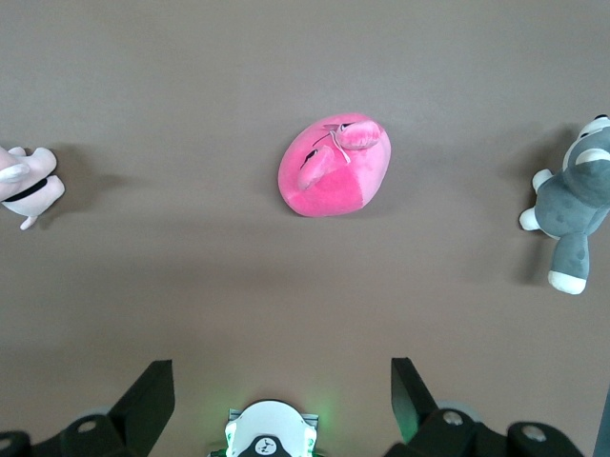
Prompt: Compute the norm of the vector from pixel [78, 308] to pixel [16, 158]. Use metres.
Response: 0.304 m

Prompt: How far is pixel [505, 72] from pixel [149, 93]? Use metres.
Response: 0.611 m

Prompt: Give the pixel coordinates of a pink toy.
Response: [334, 168]

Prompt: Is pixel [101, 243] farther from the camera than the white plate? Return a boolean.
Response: Not in view

